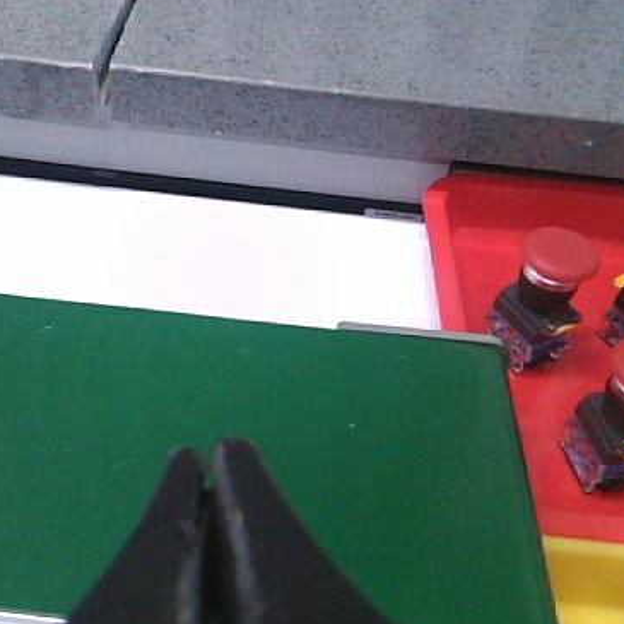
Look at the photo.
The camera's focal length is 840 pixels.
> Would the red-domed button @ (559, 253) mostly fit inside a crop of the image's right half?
yes
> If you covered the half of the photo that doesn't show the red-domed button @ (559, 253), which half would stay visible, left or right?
right
